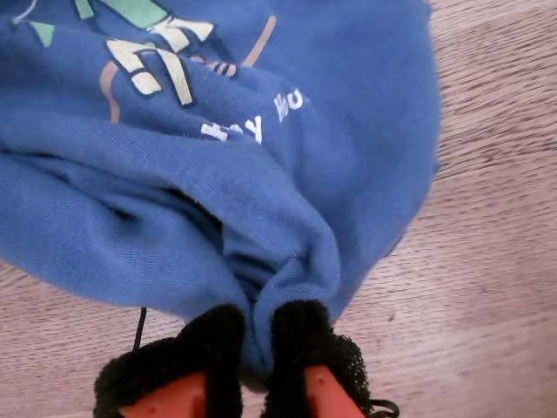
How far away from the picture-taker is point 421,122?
5.37 inches

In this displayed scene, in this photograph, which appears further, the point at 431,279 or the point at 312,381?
the point at 431,279

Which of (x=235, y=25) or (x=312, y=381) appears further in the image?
(x=235, y=25)

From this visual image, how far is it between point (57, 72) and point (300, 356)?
0.178 m

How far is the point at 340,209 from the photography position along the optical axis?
13.8 centimetres

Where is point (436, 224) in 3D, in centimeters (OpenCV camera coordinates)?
(8.9, 0.8, 14.5)

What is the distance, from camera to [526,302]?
13.6 centimetres

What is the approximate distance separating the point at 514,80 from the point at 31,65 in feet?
0.810

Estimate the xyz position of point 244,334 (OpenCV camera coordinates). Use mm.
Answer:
(-3, 43, 102)

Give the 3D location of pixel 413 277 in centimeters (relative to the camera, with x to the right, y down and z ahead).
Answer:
(7.8, 3.4, 14.5)

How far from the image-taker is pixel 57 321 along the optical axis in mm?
167

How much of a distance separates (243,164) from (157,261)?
0.176ft

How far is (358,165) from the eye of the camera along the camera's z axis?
14.3 cm

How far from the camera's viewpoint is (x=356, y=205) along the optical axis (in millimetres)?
136

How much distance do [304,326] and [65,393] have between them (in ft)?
0.516

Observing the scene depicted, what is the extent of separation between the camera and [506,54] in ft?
0.464

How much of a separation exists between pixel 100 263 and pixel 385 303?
0.439ft

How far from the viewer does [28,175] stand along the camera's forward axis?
0.143 metres

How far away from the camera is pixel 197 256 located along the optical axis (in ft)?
0.405

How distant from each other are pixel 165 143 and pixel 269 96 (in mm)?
56
